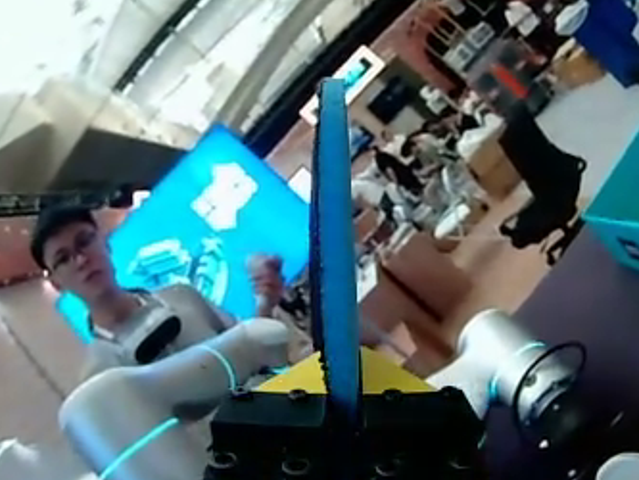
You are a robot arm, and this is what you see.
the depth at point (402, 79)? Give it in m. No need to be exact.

6.13

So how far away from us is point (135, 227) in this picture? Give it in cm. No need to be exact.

147

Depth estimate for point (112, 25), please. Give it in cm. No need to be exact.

425

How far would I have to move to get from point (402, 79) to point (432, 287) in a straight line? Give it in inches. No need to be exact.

168

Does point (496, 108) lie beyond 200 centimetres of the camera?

yes

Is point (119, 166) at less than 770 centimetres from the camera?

yes

